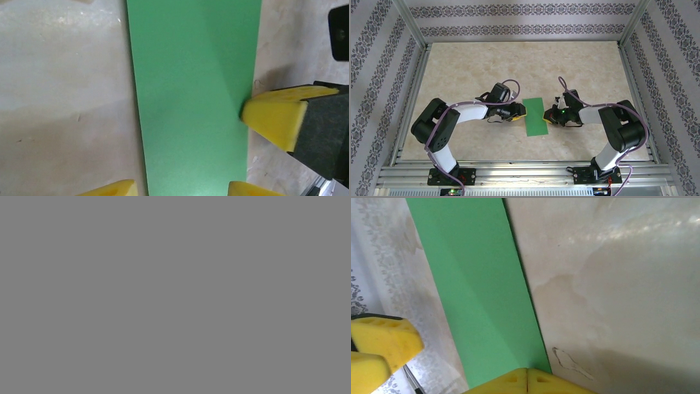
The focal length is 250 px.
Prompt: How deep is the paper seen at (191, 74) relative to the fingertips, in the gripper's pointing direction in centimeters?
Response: 5.2 centimeters

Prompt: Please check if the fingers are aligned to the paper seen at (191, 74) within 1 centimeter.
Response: No

